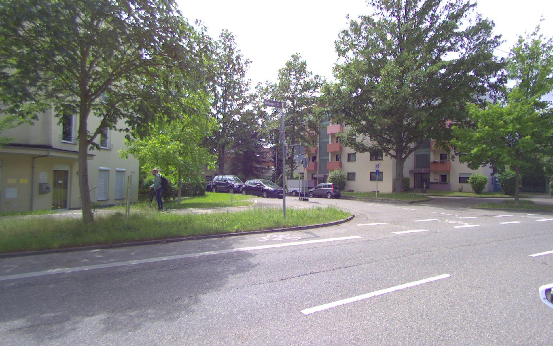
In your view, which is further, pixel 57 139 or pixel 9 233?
pixel 57 139

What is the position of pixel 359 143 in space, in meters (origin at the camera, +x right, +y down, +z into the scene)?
(9.50, -3.59, 33.13)

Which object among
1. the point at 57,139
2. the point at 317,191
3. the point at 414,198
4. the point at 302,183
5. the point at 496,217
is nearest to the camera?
the point at 496,217

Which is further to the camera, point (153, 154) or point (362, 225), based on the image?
point (153, 154)

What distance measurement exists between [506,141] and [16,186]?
32.0m

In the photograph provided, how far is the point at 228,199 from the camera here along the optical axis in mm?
15745

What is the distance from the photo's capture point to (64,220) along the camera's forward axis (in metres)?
7.30

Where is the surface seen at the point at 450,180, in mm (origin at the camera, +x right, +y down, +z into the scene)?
(22810, 686, 37720)

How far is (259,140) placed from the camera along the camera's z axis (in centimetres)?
4718

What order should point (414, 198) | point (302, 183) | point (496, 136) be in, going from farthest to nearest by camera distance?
point (302, 183) > point (414, 198) > point (496, 136)

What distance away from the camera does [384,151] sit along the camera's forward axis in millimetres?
31029

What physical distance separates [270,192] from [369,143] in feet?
77.9

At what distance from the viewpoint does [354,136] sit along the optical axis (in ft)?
136

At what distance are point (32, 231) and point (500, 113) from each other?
79.3ft

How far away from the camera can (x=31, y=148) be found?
13054 millimetres

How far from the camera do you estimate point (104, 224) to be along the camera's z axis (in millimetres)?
7335

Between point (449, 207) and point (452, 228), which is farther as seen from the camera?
point (449, 207)

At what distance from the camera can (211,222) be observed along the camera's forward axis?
850cm

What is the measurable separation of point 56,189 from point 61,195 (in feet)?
1.62

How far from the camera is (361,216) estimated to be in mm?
12121

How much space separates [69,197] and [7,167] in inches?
131

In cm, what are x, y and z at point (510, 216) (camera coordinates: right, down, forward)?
(1059, 184, 1296)

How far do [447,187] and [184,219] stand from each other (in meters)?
38.4
